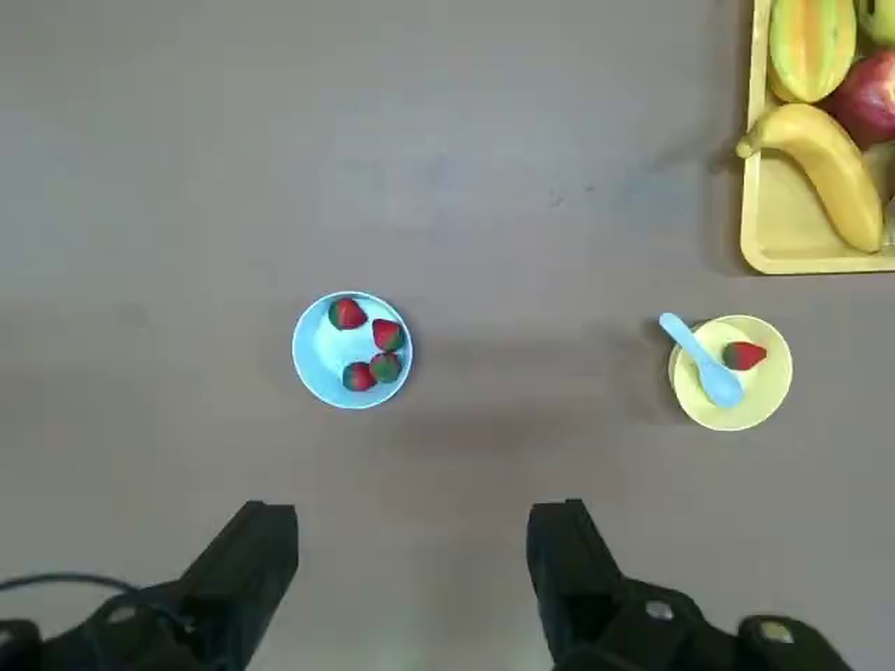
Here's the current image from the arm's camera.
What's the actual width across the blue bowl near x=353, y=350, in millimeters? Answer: I'd say 121 millimeters.
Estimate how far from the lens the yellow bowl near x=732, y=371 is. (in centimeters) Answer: The camera is 57.0 centimeters from the yellow bowl near x=732, y=371.
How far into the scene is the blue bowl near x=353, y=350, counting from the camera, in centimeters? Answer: Close to 57.6 centimeters.
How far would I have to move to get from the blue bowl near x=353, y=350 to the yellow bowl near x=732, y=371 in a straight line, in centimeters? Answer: About 40.2 centimeters.
